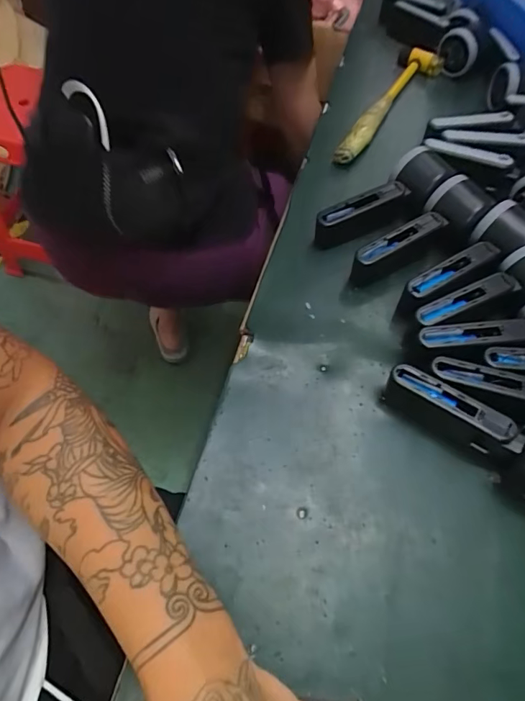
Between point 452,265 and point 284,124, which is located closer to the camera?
point 452,265

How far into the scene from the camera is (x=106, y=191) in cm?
55.1

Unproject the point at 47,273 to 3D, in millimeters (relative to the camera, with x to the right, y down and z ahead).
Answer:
(-619, -221, 1317)

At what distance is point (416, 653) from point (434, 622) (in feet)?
0.08

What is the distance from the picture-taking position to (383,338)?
45.2 centimetres

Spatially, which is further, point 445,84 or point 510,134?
point 445,84

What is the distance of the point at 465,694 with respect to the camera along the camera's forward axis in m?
0.31

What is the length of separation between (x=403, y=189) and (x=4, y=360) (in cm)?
41.4

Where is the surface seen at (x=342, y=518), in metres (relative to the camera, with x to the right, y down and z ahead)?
(0.064, 0.134, 0.365)

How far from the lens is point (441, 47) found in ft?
2.10

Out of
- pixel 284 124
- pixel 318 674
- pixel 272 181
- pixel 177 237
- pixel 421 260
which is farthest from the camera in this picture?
pixel 284 124

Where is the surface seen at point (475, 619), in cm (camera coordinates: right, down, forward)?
(15.6, 19.7, 33.5)

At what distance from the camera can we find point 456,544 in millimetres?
358

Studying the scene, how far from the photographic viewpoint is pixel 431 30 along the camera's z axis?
0.65 m

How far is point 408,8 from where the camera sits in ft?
2.19

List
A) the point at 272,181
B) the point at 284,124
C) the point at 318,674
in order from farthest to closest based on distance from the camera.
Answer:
the point at 284,124 > the point at 272,181 > the point at 318,674

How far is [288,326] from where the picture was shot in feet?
1.51

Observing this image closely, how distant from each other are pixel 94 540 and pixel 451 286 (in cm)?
36.7

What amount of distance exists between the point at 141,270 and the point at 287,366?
0.31 meters

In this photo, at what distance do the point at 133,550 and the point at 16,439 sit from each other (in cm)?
11.6

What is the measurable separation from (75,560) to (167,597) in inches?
2.74

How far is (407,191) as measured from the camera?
1.623 ft
